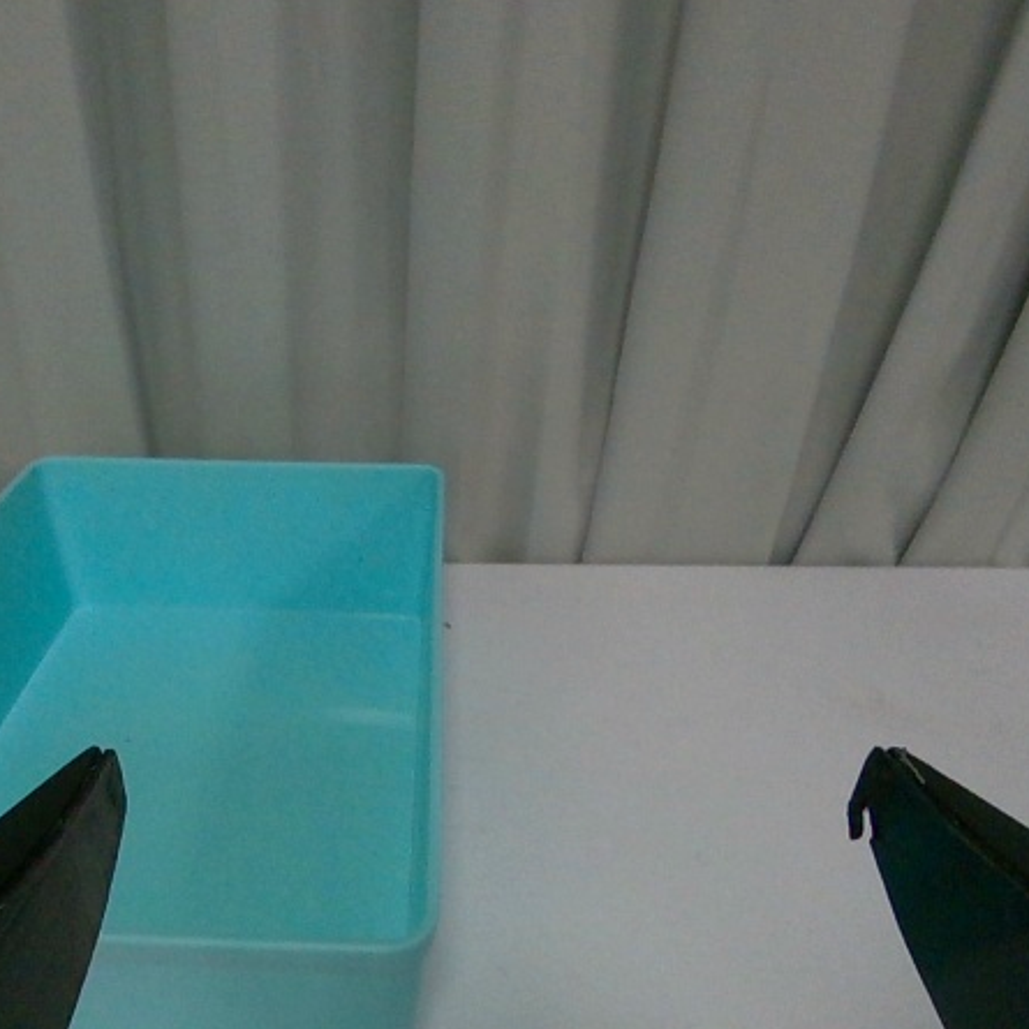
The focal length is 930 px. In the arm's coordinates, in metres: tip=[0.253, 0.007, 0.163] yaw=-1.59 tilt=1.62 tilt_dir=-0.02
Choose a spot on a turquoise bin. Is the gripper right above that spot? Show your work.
Turquoise bin: pixel (243, 745)
Where the gripper would land: below the image
Offset right in the image ≈ -0.081 m
Offset up in the image ≈ 0.293 m
Image right, in the arm's axes = (cos(yaw), sin(yaw)) = (cos(-1.59), sin(-1.59)) = (-0.019, -1.000)
Image up, in the arm's axes = (-sin(yaw), cos(yaw)) = (1.000, -0.019)
Move = offset right × image right + offset up × image up = -0.081 × (-0.019, -1.000) + 0.293 × (1.000, -0.019) = (0.295, 0.075) m
New position = tip + move = (0.253, 0.007) + (0.295, 0.075) = (0.548, 0.082) m
Distance to move = √(0.295² + 0.075²) = 0.304 m
Lined up (within 0.02 m)? 0.304 ≥ 0.02, so no
